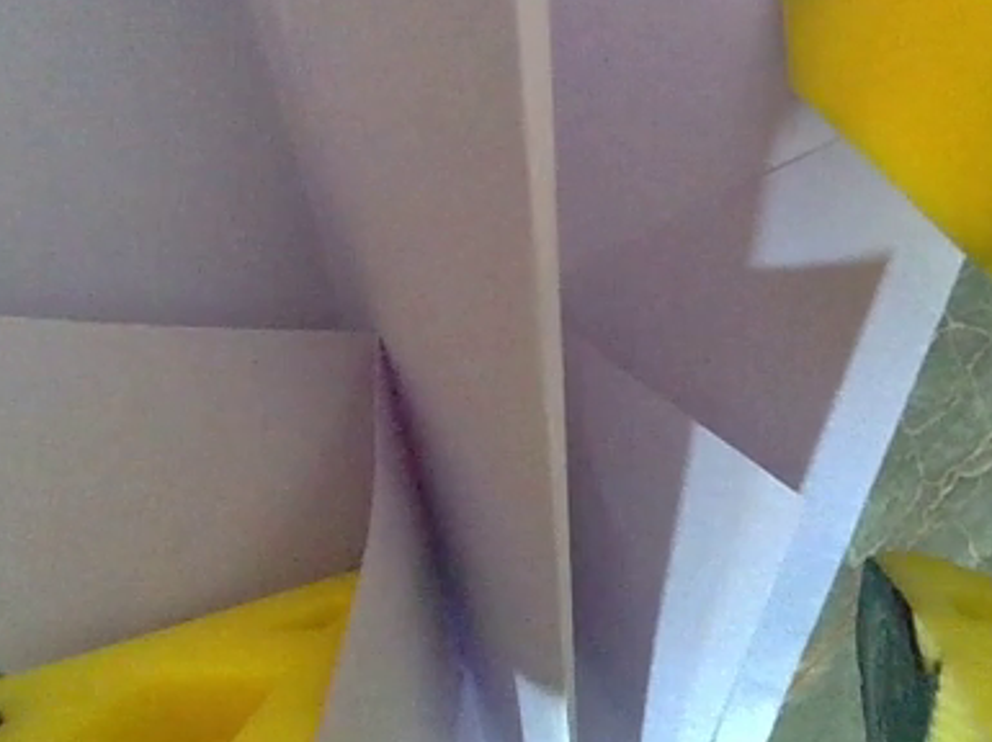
[INFO] lateral correction for the paper near (76, 488) (mm; positive means right): -51
[INFO] the paper near (76, 488) observed depth (mm): 90
